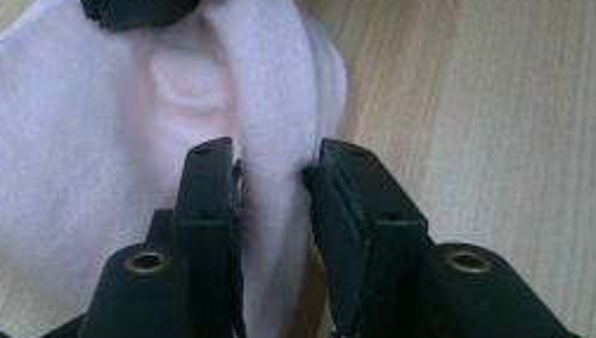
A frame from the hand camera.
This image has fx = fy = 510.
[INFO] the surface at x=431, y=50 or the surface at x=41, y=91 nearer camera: The surface at x=41, y=91
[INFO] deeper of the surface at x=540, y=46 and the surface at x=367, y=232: The surface at x=540, y=46
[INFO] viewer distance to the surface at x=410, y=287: 73 millimetres
